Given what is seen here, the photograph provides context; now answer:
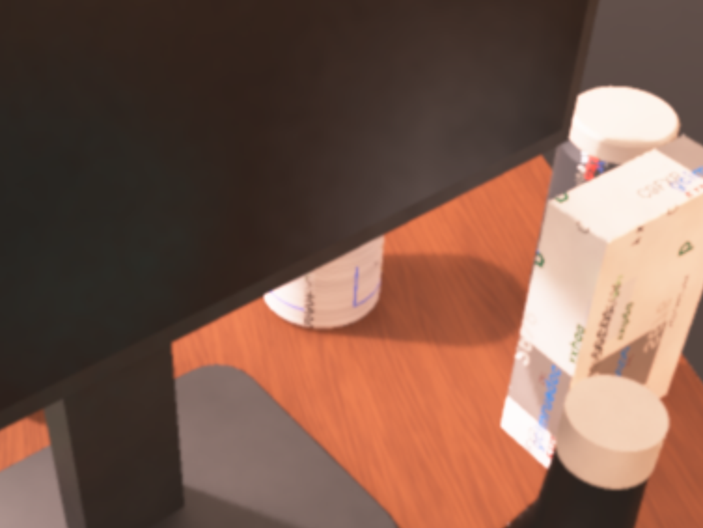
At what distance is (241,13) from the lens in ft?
1.318

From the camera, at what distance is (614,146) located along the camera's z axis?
0.611 m

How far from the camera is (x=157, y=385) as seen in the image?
0.502 m

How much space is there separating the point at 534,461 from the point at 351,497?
10.7 centimetres

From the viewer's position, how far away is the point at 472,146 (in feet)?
1.797

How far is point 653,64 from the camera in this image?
6.949ft

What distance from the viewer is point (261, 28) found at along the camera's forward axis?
1.354 feet

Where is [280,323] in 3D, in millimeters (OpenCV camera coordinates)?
(-44, 37, 690)

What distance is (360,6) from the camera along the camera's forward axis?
0.442m

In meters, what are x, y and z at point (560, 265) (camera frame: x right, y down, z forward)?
(0.099, 0.001, 0.542)

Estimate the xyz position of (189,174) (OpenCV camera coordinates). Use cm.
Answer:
(-6.3, -3.5, 42.8)

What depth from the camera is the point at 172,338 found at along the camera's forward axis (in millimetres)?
476

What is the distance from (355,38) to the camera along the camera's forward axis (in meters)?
0.449
